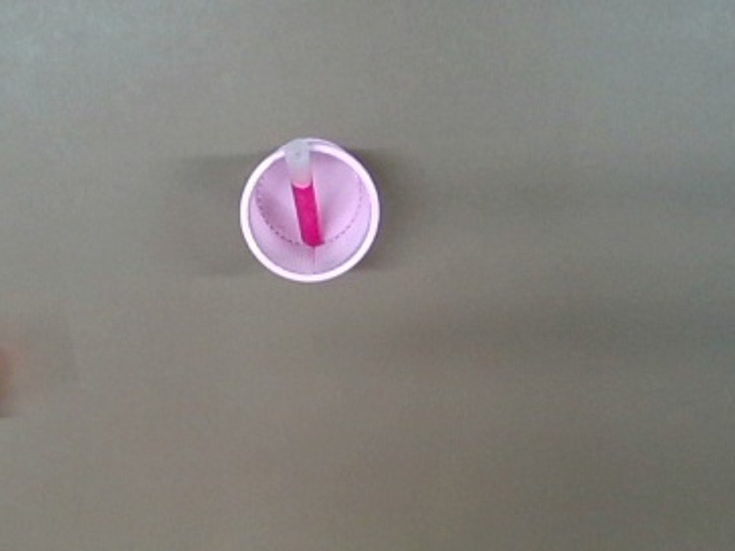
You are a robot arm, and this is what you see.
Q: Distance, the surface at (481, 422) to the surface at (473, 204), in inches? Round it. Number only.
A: 7
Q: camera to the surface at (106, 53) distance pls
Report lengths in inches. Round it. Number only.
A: 23
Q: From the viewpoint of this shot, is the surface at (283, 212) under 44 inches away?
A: Yes.
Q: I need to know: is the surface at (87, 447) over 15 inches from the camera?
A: Yes.
